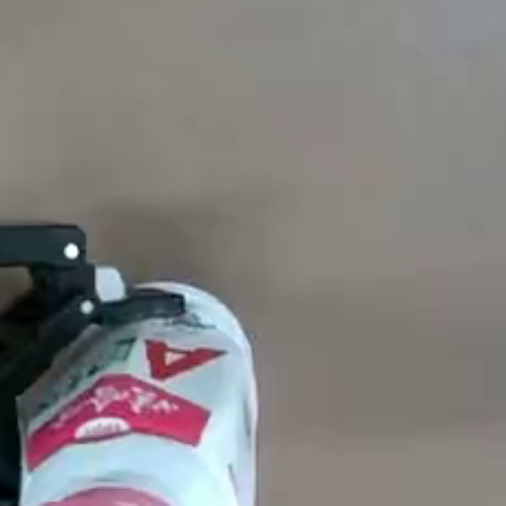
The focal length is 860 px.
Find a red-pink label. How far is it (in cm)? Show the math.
Location: (122, 405)
Edges: (37, 427), (192, 404)
Span in pixels = √((192 - 37)² + (427 - 404)²) = 157 px
Real span ≈ 4.0 cm
Depth = focal length × real span / span in pixels = 860 × 4.0 / 157 = 21.9 cm
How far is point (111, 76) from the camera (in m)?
0.337
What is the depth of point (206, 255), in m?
0.346
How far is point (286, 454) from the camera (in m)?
0.358
